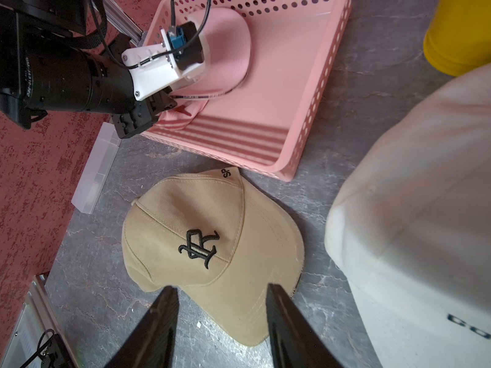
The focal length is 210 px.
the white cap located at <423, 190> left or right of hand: right
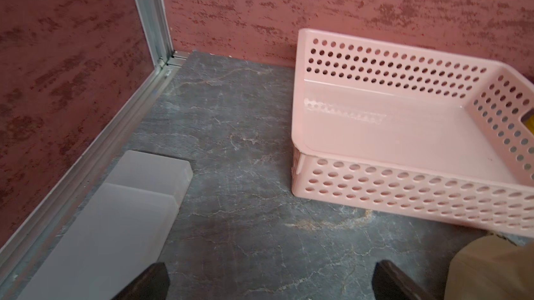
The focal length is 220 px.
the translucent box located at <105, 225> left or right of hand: left
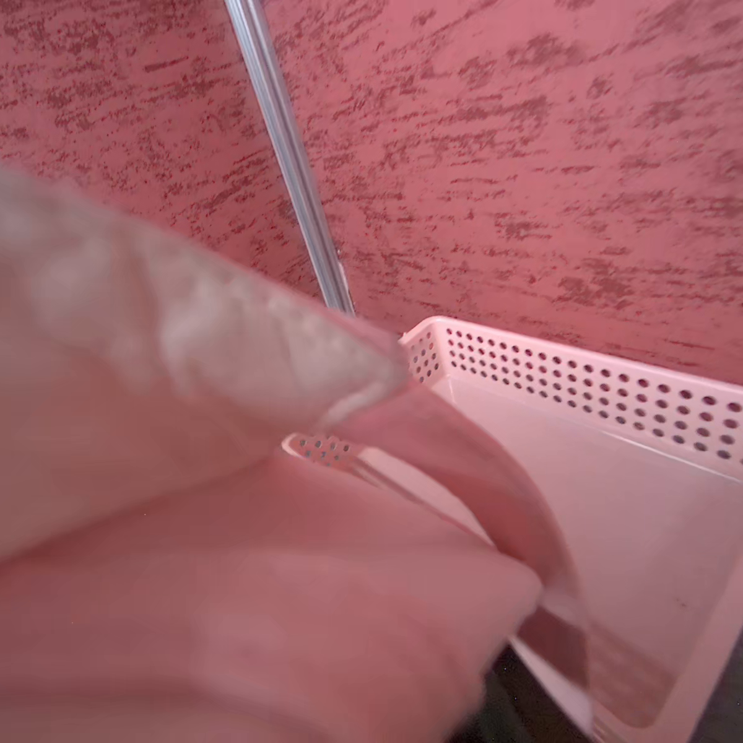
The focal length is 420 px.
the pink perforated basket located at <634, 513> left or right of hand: right
